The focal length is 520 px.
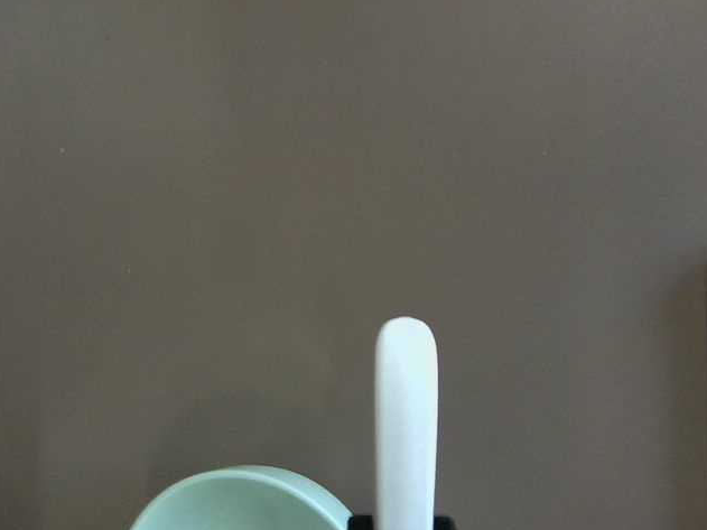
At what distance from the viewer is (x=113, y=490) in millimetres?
316

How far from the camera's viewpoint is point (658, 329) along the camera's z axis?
0.792 ft

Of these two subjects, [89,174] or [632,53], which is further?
[89,174]

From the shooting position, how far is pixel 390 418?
139 mm

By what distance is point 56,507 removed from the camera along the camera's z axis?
12.87 inches

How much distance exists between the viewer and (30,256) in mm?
341

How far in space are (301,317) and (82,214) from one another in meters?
0.163

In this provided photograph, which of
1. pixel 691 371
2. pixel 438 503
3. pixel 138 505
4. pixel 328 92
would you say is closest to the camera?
pixel 691 371

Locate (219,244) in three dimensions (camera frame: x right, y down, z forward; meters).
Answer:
(-0.079, -0.012, 0.304)

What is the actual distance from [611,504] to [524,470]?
41 mm

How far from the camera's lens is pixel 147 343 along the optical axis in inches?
12.38

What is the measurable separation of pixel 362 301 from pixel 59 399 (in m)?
0.208

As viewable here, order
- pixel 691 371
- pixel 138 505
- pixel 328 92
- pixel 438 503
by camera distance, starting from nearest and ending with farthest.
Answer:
pixel 691 371, pixel 438 503, pixel 328 92, pixel 138 505

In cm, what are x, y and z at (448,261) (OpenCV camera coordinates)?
(4.9, -0.2, 26.8)

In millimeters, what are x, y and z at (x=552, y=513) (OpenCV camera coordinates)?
(96, 120, 250)

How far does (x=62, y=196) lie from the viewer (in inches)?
13.23

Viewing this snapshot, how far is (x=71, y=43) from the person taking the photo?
0.340m

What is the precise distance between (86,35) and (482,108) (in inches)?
10.21

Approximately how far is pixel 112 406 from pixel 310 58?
0.240 metres

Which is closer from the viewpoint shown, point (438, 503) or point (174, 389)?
point (438, 503)

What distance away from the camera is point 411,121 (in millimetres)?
277

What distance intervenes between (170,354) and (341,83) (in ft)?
0.612
